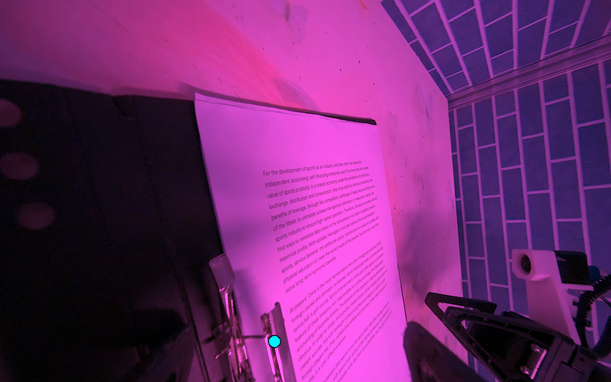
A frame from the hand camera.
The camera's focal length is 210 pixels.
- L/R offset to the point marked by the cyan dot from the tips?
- 0.5 inches to the left
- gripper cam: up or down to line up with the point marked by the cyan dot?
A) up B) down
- B) down
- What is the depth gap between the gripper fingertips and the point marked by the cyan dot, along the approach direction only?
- 0.9 inches
